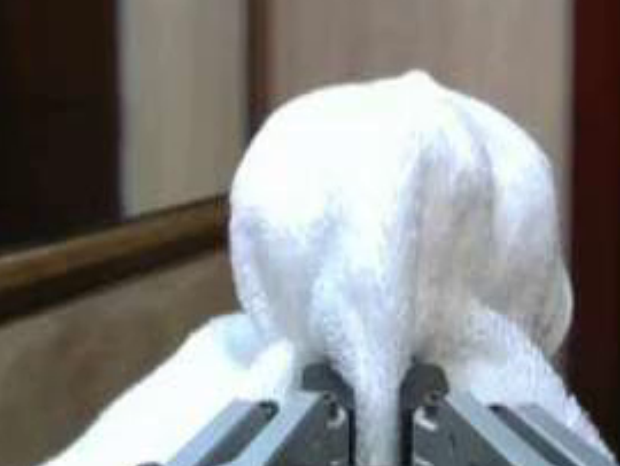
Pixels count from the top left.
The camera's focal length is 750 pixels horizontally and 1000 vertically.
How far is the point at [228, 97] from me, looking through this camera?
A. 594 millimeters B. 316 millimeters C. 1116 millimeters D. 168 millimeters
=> C.
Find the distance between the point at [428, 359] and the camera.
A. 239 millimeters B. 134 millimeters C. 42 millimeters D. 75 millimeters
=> A.
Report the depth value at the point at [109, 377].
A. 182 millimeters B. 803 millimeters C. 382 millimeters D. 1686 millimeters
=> B.
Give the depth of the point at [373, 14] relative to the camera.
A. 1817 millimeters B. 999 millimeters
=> B.
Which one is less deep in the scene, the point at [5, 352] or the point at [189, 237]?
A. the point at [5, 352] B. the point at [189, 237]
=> A.
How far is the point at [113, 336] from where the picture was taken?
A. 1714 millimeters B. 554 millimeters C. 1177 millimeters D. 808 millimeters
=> D.
